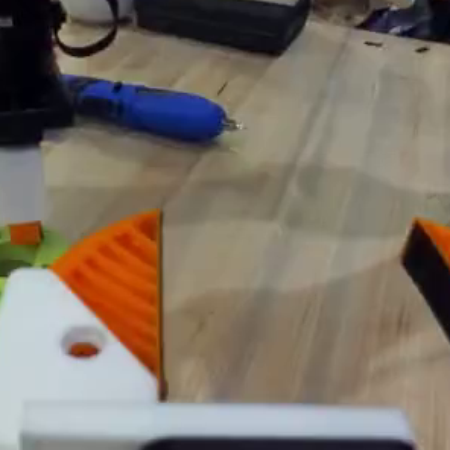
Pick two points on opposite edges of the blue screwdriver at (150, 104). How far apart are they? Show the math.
Real size ≈ 4.5 cm
Endpoints: (146, 131), (154, 88)
Size in the image = √((154 − 146)² + (131 − 88)²) = 44 px
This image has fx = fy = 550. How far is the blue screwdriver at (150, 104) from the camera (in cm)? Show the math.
Depth = focal length × real size / size in the image = 550 × 4.5 / 44 = 56.2 cm
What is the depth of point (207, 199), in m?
0.492
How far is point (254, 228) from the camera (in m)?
0.463
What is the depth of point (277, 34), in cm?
75.8
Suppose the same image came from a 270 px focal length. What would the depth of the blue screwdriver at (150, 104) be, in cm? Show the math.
Depth = focal length × real size / size in the image = 270 × 4.5 / 44 = 27.6 cm
